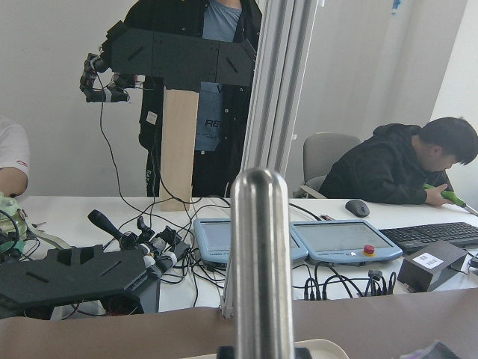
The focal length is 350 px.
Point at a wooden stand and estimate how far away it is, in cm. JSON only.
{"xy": [180, 108], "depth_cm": 104.6}
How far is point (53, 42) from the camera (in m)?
2.086
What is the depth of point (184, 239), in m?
1.004
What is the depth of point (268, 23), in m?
0.430
